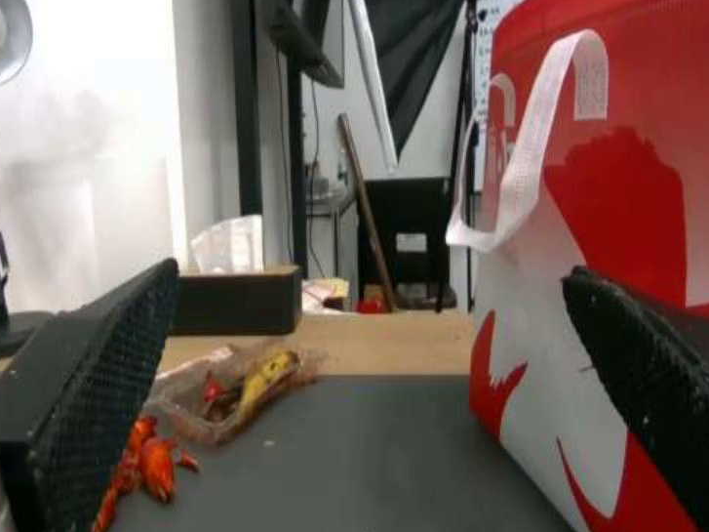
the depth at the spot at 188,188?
88.3 cm

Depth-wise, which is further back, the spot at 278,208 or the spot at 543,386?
The spot at 278,208

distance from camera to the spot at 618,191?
26.0 cm

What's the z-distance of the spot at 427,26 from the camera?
135.9 cm

